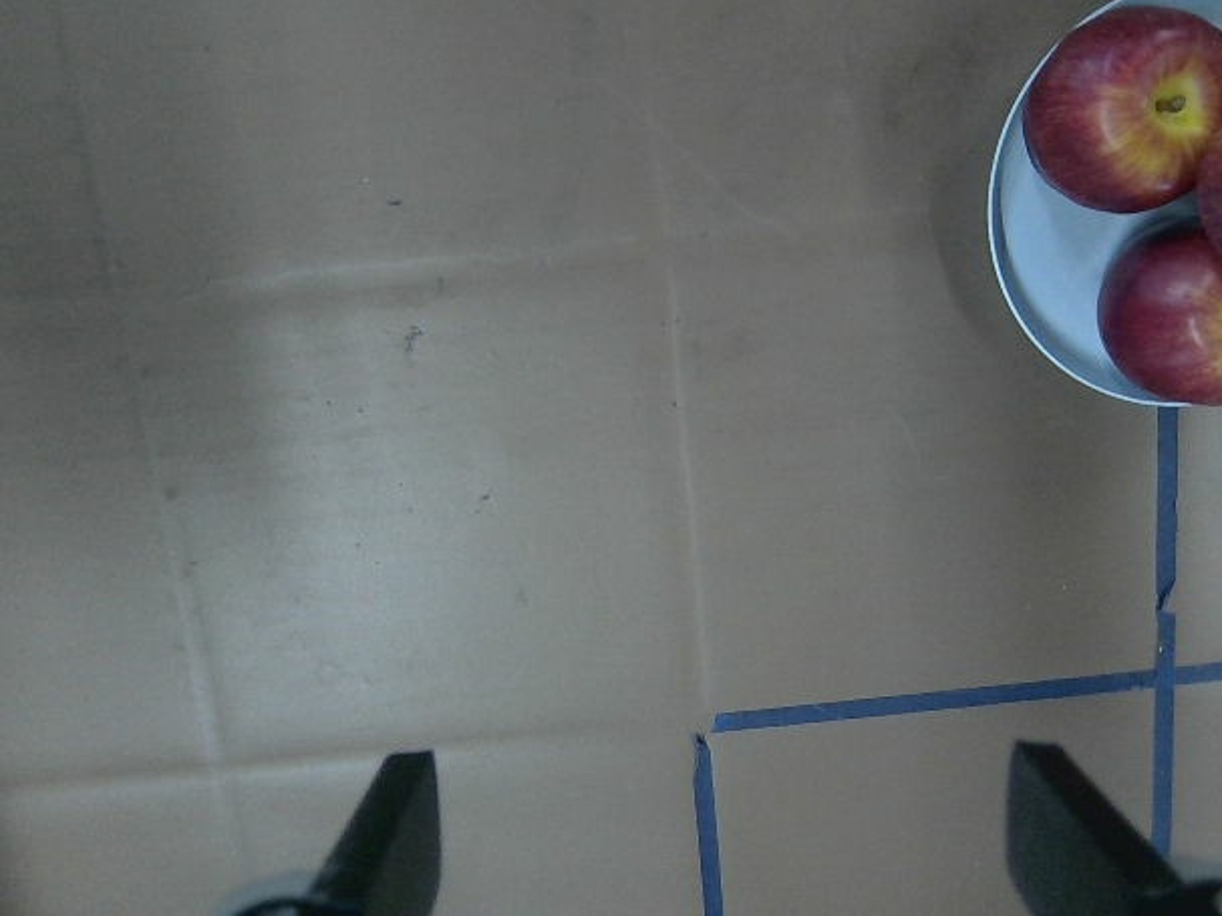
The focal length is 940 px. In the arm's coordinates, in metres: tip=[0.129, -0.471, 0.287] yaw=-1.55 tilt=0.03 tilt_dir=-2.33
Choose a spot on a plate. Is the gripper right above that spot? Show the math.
Plate: pixel (1053, 246)
Going straight down, the gripper lands at: (666, 481)
Error right in the picture ≈ 0.178 m
Error up in the picture ≈ 0.106 m
Picture right, in the arm's axes = (cos(yaw), sin(yaw)) = (cos(-1.55), sin(-1.55)) = (0.021, -1.000)
Picture up, in the arm's axes = (-sin(yaw), cos(yaw)) = (1.000, 0.021)
Move = error right × picture right + error up × picture up = 0.178 × (0.021, -1.000) + 0.106 × (1.000, 0.021) = (0.110, -0.176) m
New position = tip + move = (0.129, -0.471) + (0.110, -0.176) = (0.239, -0.647) m
Distance to move = √(0.110² + (-0.176)²) = 0.208 m
Lined up (within 0.02 m)? 0.208 ≥ 0.02, so no
